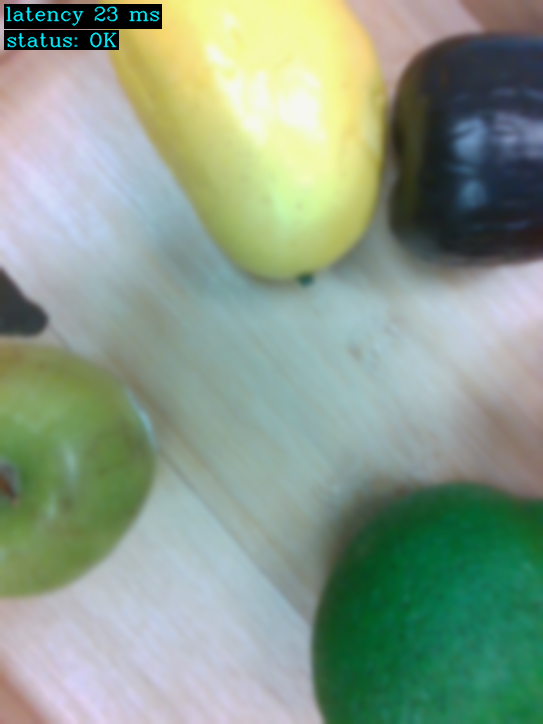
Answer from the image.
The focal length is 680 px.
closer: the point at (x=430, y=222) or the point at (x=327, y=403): The point at (x=430, y=222)
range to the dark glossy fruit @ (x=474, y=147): 166 mm
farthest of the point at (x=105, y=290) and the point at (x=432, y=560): The point at (x=105, y=290)
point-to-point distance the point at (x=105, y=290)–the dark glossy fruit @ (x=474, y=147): 125 mm
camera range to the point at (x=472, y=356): 229 mm
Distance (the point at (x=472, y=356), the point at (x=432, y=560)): 80 mm
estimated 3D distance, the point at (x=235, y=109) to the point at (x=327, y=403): 99 mm
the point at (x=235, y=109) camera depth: 171 mm
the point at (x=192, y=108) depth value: 175 mm
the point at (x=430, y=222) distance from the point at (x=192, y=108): 68 mm
